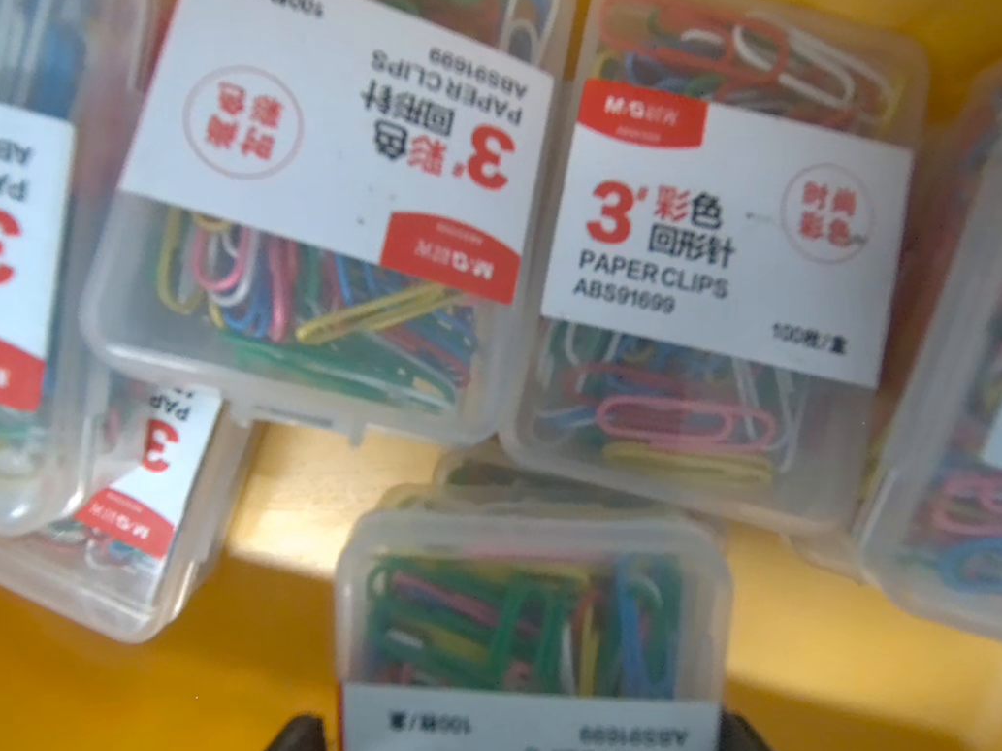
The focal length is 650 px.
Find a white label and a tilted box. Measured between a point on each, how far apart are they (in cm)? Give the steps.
White label: at (724, 245), depth ≈ 9.0 cm
Tilted box: at (313, 327), depth ≈ 8.6 cm
Offset across the image ≈ 5.7 cm
Depth offset = 9.0 - 8.6 = 0.4 cm
Straight-line distance = sqrt(offset across the image^2 + depth offset^2) = sqrt(5.7^2 + 0.4^2) = 5.7 cm
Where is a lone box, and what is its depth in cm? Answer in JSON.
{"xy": [532, 632], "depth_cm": 7.9}
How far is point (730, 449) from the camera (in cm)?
9.4
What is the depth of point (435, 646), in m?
0.079
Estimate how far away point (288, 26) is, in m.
0.081
